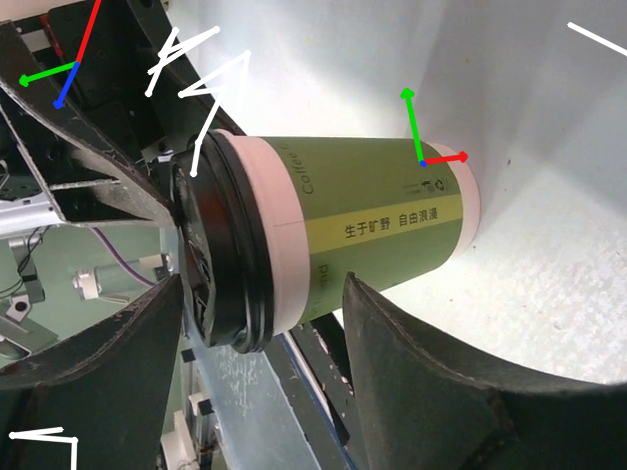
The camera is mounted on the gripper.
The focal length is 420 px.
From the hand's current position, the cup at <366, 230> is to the right.
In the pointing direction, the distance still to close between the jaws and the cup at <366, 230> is 19 millimeters.
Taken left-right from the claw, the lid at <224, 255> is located 12 millimeters to the left.
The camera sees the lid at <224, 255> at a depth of 139 millimeters.
